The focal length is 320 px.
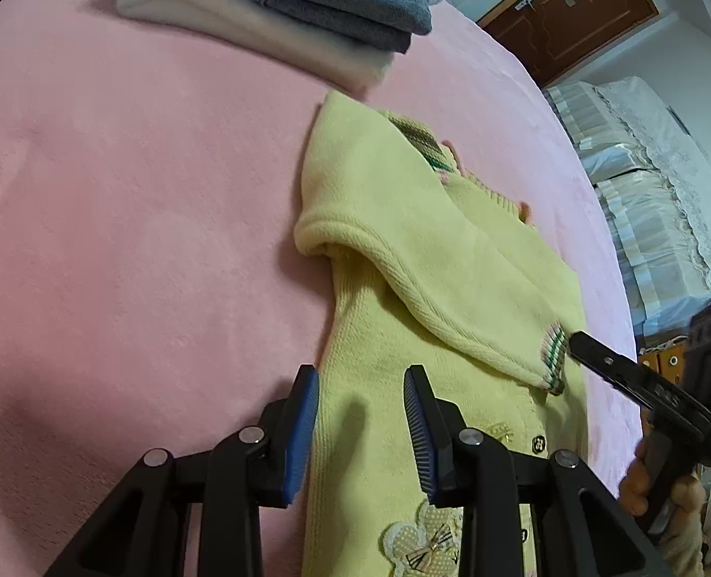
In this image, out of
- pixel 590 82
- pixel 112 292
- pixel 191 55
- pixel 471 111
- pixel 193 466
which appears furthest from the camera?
pixel 590 82

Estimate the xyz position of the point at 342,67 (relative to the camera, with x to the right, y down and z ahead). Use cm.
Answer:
(-0.9, -15.5, 18.7)

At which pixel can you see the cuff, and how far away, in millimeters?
(552, 358), 201 millimeters

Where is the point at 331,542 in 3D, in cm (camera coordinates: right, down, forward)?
(-1.0, 9.6, 9.4)

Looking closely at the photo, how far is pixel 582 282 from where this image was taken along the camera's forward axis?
0.359m

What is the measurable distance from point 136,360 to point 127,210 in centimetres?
5.8

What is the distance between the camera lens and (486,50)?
0.700 m

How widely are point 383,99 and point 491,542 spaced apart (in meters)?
0.279

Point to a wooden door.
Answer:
(570,6)

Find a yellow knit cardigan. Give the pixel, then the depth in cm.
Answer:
[413, 253], 14.4 cm

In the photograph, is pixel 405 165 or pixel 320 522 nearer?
pixel 320 522

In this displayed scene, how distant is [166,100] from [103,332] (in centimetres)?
12.0

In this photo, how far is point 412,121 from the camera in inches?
7.79

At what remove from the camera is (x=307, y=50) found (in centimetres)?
17.6

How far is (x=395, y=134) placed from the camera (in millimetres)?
172

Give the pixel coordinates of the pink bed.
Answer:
(97,201)

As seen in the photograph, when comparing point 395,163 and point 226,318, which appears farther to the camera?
point 395,163

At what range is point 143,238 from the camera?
0.336ft

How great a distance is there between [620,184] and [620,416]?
1157 millimetres

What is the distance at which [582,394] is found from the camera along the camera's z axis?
0.781 ft

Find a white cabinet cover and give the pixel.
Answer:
(649,174)

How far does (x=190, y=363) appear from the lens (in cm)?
9.8
